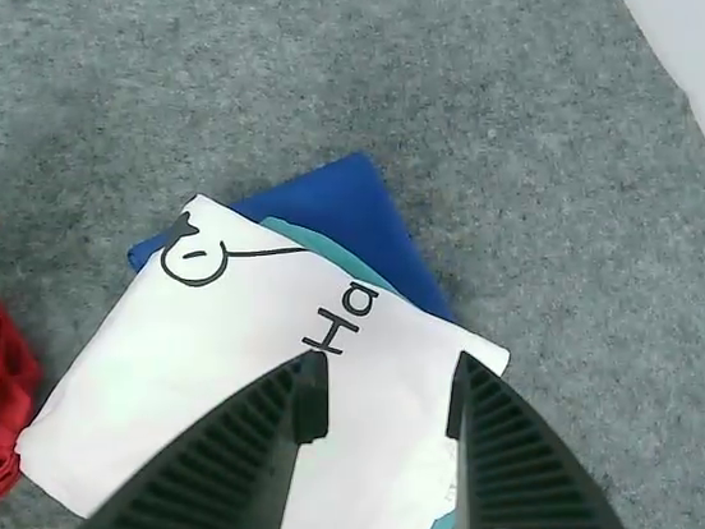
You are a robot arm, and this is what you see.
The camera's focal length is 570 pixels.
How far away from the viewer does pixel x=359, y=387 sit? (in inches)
9.2in
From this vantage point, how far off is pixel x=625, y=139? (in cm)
39.1cm
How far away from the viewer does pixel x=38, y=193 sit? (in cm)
31.0cm
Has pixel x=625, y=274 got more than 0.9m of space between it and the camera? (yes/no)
no
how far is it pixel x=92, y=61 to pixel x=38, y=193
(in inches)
3.3in
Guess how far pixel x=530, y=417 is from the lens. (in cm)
10.3cm
